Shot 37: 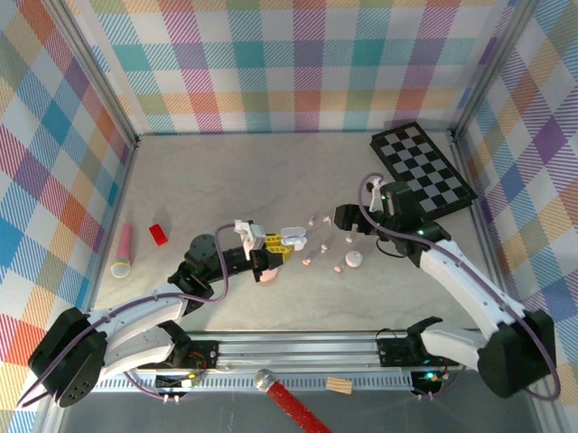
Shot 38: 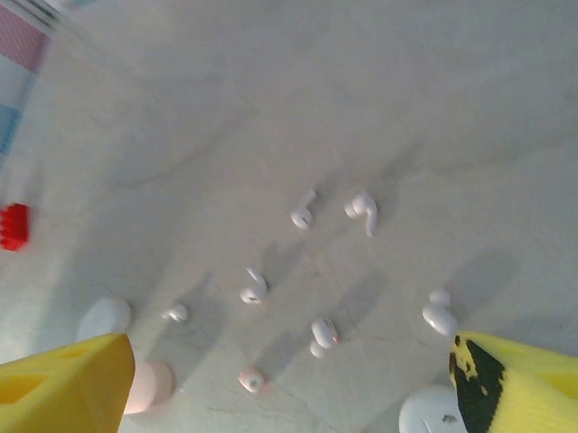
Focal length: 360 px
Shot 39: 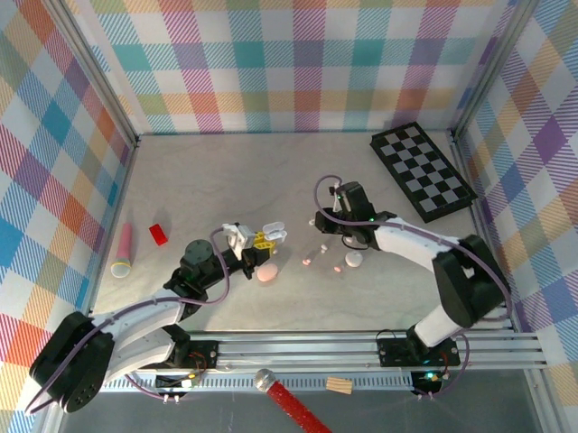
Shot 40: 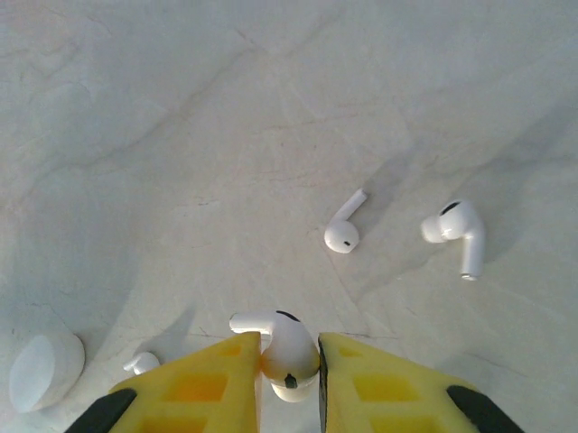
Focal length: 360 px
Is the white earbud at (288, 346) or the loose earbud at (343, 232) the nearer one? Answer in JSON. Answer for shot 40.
{"answer": "white earbud"}
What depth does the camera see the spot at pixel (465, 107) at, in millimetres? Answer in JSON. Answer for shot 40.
{"answer_mm": 161}
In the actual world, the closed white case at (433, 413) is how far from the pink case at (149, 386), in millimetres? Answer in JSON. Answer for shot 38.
{"answer_mm": 225}
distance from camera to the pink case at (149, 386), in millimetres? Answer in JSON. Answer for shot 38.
{"answer_mm": 299}
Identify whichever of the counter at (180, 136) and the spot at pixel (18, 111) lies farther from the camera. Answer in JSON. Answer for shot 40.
{"answer": "spot at pixel (18, 111)"}
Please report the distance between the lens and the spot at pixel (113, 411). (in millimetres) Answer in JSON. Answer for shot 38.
{"answer_mm": 85}
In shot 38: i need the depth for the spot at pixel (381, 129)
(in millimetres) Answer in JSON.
{"answer_mm": 287}
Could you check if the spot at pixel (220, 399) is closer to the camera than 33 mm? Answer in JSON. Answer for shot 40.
{"answer": false}
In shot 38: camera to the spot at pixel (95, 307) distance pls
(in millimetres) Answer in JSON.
{"answer_mm": 357}
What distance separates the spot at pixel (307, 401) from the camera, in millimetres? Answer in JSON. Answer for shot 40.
{"answer_mm": 175}
